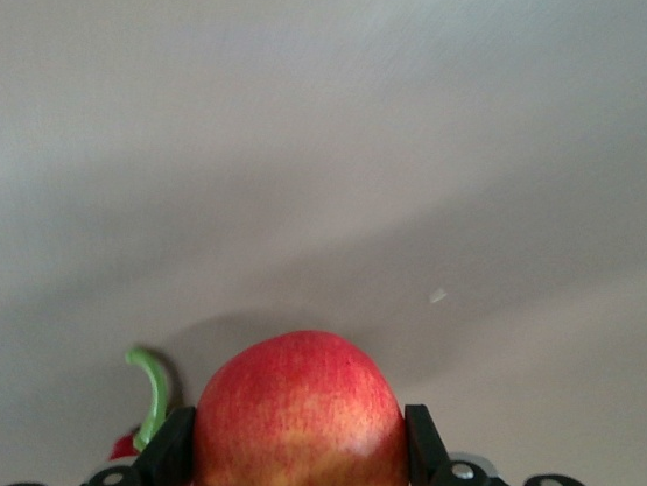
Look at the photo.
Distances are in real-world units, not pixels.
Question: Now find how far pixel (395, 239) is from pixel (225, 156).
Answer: Approximately 0.088 metres.

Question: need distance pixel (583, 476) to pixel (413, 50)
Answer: Approximately 0.272 metres.

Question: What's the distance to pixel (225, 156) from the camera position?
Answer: Approximately 0.200 metres.

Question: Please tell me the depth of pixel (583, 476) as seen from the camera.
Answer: Approximately 0.273 metres.

